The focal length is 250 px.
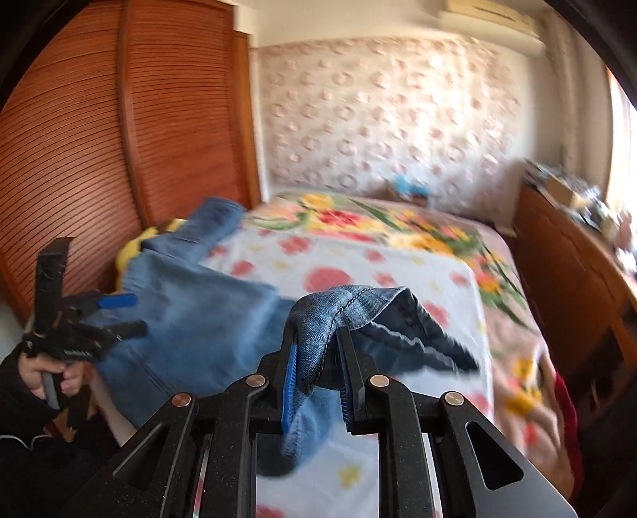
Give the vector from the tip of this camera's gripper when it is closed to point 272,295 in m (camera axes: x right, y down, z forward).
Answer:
(-0.061, -0.008, 0.208)

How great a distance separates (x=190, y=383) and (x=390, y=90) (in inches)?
79.77

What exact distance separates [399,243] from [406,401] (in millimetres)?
1027

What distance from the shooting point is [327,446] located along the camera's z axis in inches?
7.85

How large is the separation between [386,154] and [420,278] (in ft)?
5.465

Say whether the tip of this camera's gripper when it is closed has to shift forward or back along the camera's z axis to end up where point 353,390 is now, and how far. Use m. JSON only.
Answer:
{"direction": "back", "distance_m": 0.057}

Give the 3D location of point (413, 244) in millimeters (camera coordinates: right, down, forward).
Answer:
(416, -129, 1011)

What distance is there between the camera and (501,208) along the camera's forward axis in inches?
60.30

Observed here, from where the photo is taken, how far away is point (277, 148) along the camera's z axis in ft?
6.595

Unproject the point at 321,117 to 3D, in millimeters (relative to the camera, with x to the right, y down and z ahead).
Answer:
(37, -1270, 1725)

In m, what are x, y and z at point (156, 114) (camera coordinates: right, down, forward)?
(-0.639, -0.637, 0.682)

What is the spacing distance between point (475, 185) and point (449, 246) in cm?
100.0

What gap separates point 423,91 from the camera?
52.26 inches

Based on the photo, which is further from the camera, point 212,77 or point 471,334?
point 212,77

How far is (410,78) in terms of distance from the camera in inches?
51.29

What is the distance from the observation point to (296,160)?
6.635ft

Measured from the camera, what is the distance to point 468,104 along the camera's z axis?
4.041 ft

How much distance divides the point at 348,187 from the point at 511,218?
1432 millimetres

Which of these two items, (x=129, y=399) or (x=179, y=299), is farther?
(x=179, y=299)

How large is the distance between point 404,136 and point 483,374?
6.070 feet

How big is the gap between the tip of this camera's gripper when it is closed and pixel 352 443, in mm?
151

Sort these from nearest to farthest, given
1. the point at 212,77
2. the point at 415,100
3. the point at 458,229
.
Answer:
the point at 212,77 < the point at 458,229 < the point at 415,100

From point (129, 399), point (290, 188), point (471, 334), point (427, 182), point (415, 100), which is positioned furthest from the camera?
point (290, 188)

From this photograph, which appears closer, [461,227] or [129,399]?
[129,399]

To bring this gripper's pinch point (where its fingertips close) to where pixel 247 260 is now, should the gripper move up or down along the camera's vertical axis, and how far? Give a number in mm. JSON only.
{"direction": "up", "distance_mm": 64}

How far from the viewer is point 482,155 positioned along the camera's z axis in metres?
1.398

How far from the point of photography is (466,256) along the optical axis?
3.052ft
